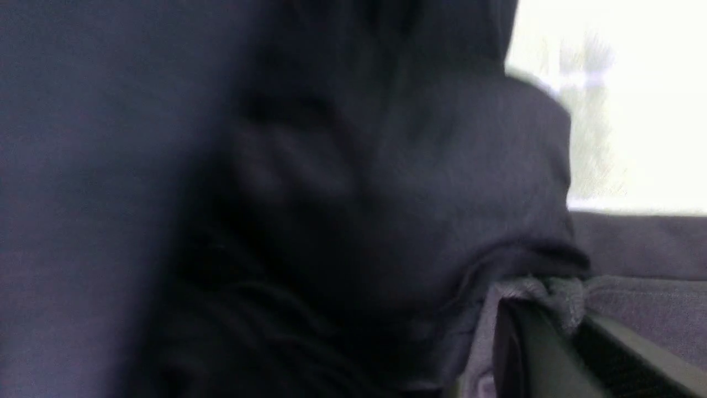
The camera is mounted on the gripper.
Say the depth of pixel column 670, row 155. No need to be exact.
15 cm
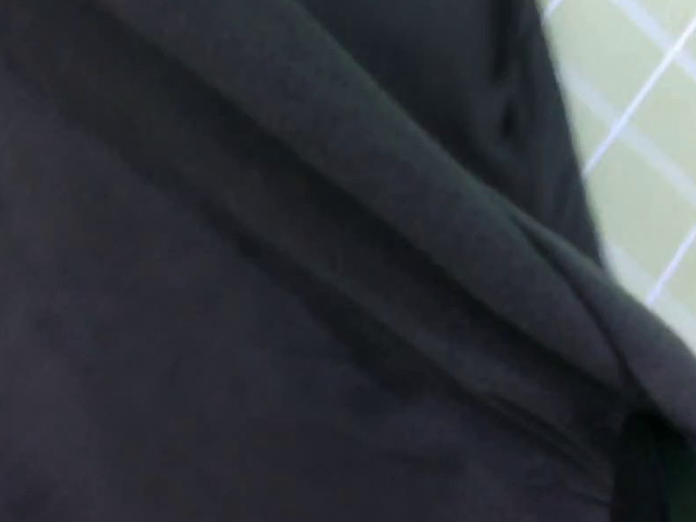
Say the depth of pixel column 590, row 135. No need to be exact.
30 cm
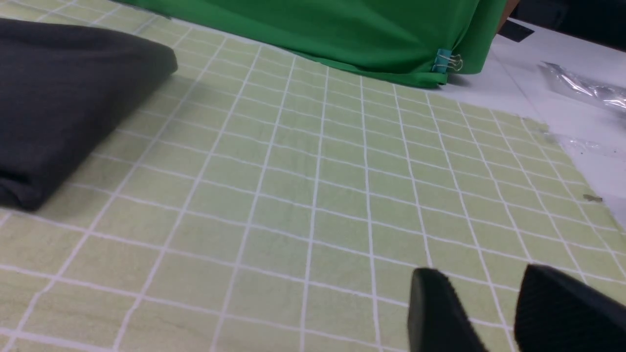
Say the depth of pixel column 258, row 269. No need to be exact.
31 cm
